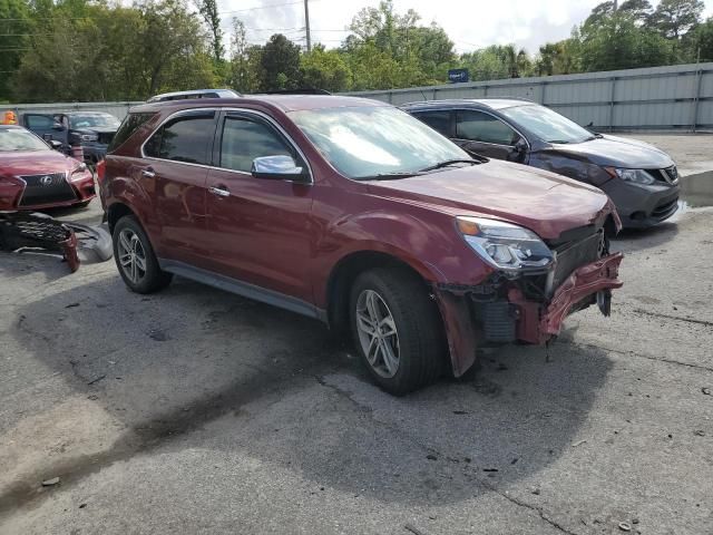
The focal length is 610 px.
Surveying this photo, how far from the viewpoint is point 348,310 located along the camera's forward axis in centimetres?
420

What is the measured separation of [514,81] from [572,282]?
27410 mm

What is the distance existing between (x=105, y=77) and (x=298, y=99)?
1935 inches

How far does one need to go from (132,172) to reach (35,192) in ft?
14.9

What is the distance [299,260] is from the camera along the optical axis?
169 inches

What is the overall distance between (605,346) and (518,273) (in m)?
1.52

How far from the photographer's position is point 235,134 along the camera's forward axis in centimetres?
490

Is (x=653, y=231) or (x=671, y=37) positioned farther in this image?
(x=671, y=37)

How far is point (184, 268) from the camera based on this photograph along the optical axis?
18.2 ft

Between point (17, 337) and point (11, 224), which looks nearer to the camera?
point (17, 337)

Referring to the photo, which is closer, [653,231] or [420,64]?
[653,231]

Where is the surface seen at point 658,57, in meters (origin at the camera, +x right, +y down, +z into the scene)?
(21.65, -15.03, 43.94)

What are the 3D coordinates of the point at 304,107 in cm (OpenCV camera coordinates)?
(-40, -122, 470)

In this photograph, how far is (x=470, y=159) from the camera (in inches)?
193

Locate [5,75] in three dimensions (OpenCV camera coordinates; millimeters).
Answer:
(-35595, -19462, 62156)

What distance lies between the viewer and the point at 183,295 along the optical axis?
20.2 feet

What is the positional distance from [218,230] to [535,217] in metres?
2.54

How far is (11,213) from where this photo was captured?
8648 mm

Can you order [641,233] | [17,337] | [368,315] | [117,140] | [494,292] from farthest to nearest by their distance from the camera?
[641,233] > [117,140] > [17,337] > [368,315] > [494,292]

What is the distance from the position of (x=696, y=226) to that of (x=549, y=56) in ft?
170

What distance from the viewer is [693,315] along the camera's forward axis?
4.93m

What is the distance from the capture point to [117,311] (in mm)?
5797

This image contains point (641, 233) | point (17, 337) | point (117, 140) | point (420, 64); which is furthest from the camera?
point (420, 64)
